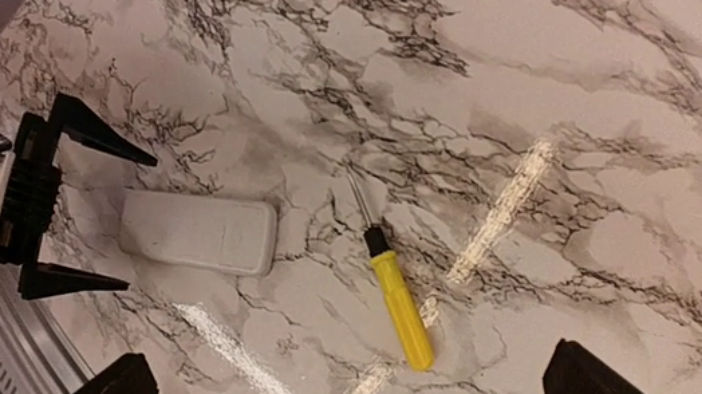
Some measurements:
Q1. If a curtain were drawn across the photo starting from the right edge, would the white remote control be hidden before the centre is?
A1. no

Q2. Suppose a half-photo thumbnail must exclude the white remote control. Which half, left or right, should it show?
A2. right

